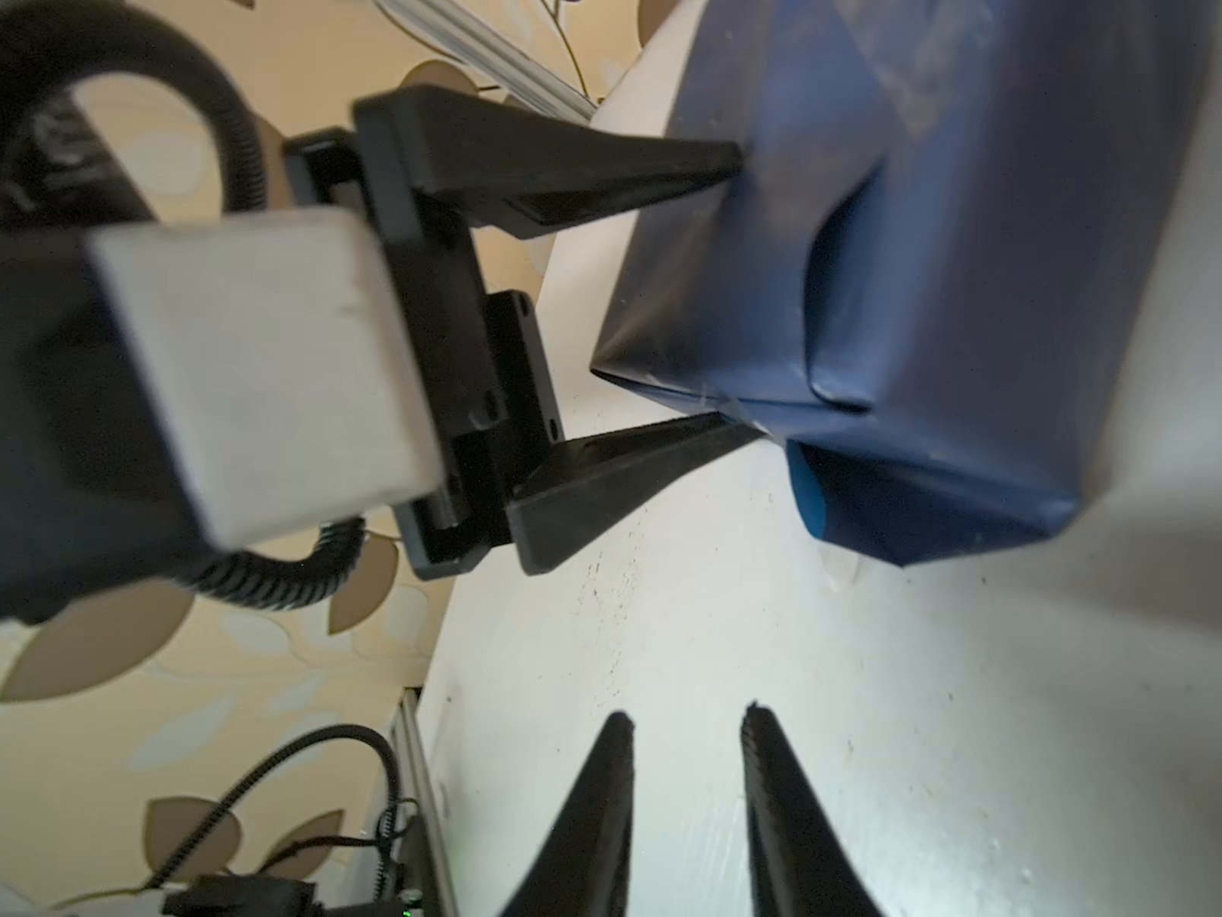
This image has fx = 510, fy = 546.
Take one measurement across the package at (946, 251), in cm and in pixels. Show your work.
Real span ≈ 9.0 cm
Edge pixels: (727, 187), (1138, 307)
Span in the image = √((1138 − 727)² + (307 − 187)²) = 428 px
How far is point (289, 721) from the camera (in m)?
0.58
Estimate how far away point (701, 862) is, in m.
0.17
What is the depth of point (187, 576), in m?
0.07
